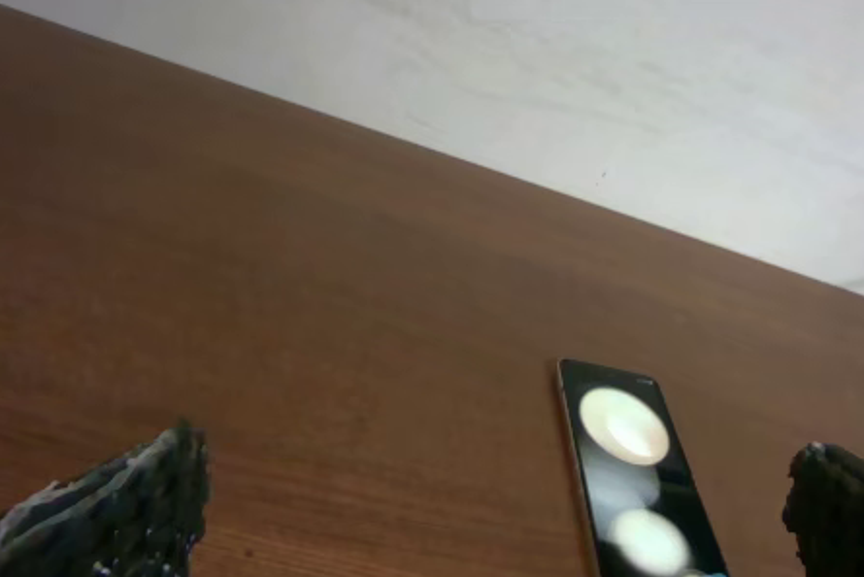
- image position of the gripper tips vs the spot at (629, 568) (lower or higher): higher
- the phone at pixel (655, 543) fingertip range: 9.8 inches
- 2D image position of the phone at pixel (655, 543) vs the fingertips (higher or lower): lower
